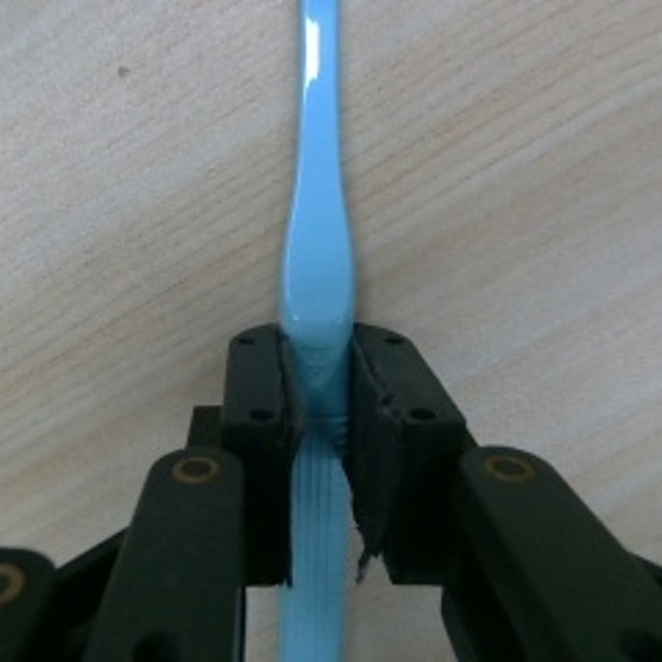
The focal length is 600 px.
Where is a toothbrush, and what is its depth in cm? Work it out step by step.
Position in the image: (318, 260)
Edges: (282, 330), (351, 331)
Size in pixels = sqrt((351 - 282)^2 + (331 - 330)^2) = 69 px
Physical size: about 1.0 cm
Depth = focal length * physical size / size in pixels = 600 * 1.0 / 69 = 8.7 cm
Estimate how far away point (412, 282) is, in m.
0.105
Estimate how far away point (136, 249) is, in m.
0.103
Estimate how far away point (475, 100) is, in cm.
9.7
